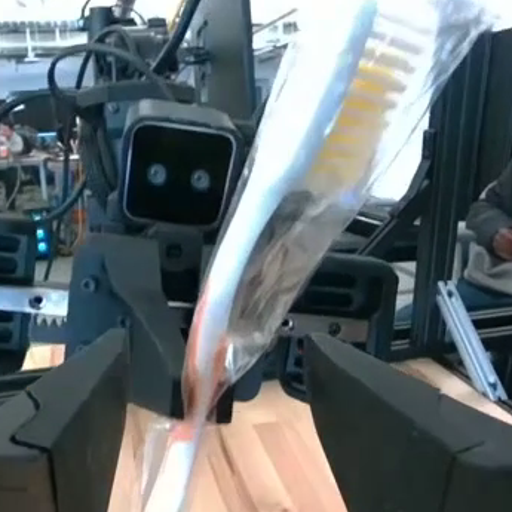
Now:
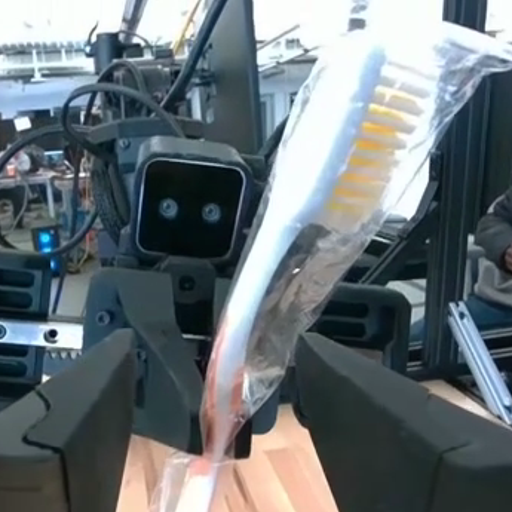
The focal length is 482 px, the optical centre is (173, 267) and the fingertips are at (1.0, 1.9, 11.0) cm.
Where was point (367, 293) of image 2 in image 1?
[355, 263]
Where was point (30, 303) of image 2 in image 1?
[15, 268]
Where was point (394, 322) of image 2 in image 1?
[381, 293]
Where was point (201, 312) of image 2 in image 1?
[187, 280]
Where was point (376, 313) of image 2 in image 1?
[363, 284]
